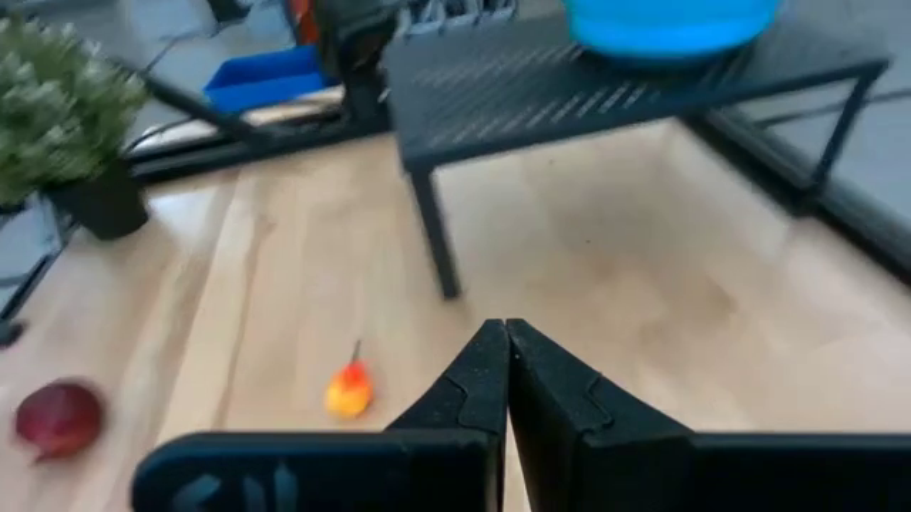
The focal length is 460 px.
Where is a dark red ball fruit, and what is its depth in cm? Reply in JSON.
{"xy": [59, 417], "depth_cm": 29.8}
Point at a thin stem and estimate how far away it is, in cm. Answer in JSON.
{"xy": [356, 350], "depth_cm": 34.8}
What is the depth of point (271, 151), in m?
0.58
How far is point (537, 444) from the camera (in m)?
0.08
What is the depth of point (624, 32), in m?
0.31
